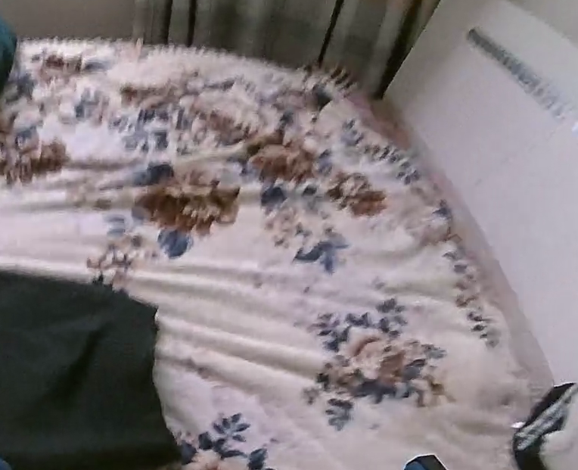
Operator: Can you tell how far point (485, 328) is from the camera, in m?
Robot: 0.683
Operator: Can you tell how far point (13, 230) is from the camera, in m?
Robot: 0.567
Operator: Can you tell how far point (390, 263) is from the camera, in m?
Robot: 0.717
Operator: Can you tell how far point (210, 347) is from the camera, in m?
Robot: 0.519
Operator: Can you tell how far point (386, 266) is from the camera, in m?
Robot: 0.708
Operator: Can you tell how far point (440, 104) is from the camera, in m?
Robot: 1.152
